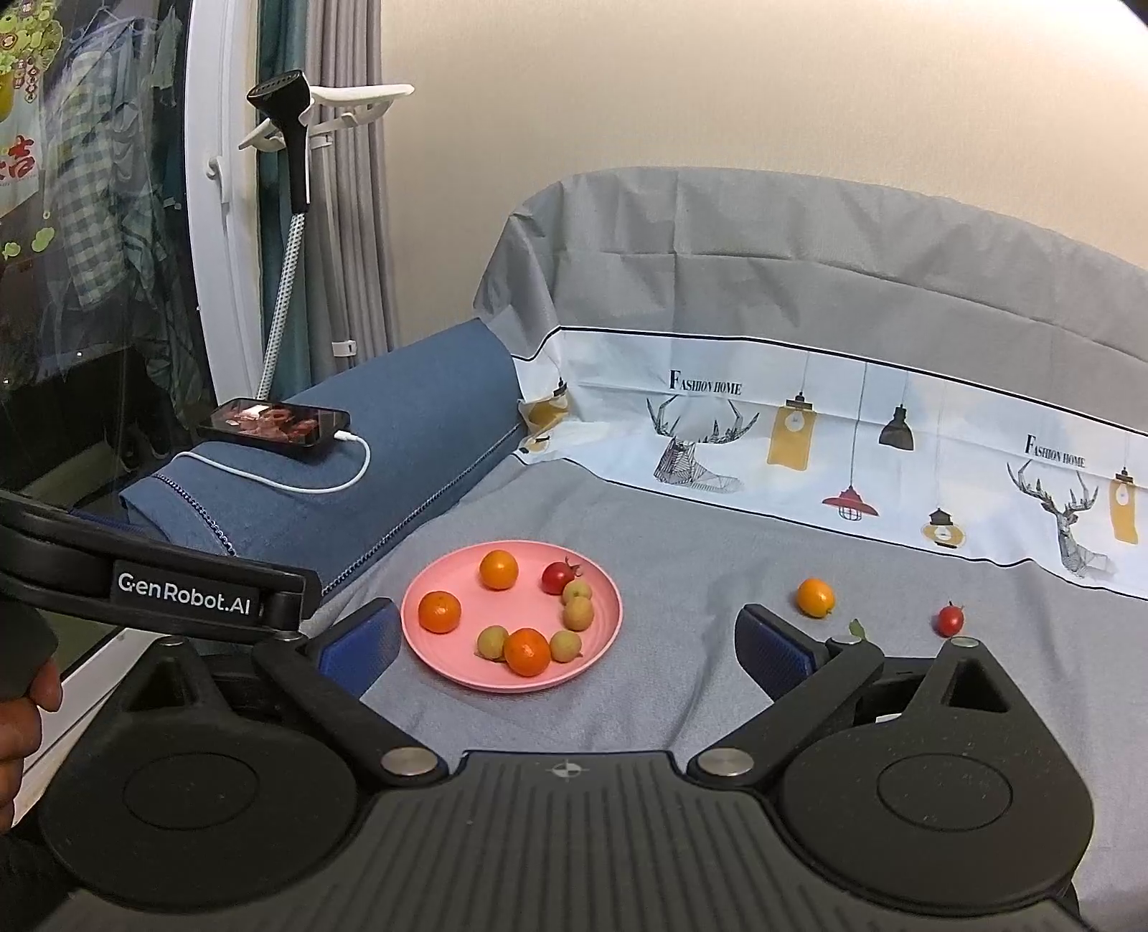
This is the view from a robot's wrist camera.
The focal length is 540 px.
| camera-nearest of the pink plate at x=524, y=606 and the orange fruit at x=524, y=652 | the orange fruit |
